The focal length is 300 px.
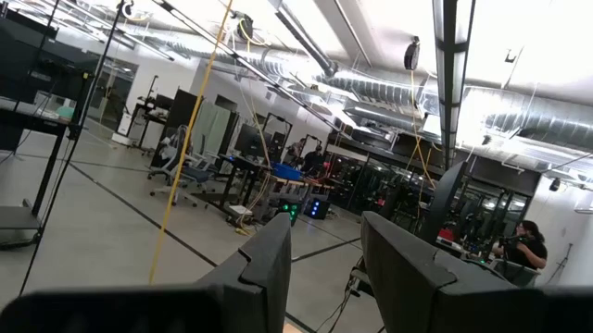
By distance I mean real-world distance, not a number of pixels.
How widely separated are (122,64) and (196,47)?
1.593m

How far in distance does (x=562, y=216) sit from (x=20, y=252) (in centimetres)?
686.7

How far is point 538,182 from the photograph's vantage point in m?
5.011

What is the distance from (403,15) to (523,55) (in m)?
1.384

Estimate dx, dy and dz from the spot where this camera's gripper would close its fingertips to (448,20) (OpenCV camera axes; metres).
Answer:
(0.878, -0.900, 1.647)

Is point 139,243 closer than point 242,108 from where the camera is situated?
Yes

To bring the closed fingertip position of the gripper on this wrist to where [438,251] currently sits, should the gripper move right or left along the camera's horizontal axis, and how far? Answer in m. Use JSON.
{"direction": "right", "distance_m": 0.025}

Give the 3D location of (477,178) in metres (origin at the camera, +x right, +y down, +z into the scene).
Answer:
(3.117, 0.168, 5.191)

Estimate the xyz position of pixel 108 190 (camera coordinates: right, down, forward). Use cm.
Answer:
(-244.6, 26.7, 382.7)

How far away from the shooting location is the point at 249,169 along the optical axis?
466.4 cm

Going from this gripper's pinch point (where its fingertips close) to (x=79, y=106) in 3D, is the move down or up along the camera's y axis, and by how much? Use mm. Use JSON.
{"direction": "up", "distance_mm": 474}

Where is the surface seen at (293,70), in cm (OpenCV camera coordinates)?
(-9.9, -173.2, 525.3)

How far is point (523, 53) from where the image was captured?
3226 millimetres

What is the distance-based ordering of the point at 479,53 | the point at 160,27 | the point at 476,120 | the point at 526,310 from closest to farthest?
the point at 526,310
the point at 479,53
the point at 476,120
the point at 160,27

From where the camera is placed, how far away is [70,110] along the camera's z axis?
7.085 ft

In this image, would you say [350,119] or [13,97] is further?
[350,119]

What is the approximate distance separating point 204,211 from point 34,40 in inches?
116.66

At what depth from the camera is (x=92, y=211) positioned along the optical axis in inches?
122.37

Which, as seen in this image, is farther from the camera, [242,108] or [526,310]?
[242,108]

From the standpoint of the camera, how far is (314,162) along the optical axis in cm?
584.0

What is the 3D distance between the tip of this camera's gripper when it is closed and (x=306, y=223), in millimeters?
5777

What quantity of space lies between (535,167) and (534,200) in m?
0.556

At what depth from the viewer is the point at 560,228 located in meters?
4.834

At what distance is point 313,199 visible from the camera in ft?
19.785

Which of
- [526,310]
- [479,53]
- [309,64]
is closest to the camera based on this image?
[526,310]

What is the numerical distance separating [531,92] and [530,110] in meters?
0.251

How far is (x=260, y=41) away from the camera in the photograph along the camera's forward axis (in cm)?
523.9
